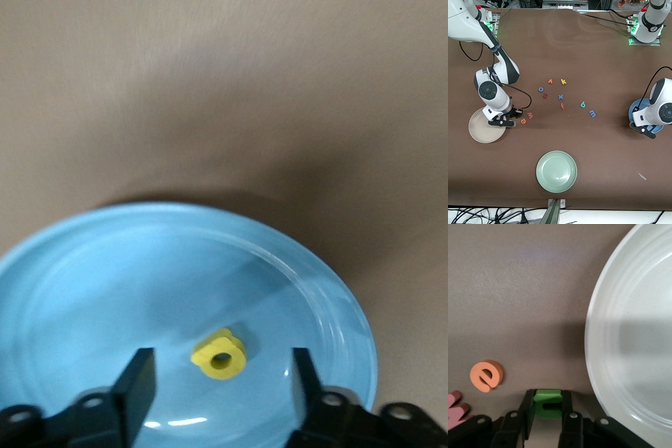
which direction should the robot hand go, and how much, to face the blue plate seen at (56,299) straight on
3.2 inches to the left, 1.0 inches up
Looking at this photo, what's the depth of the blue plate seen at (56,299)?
approx. 6.9 inches
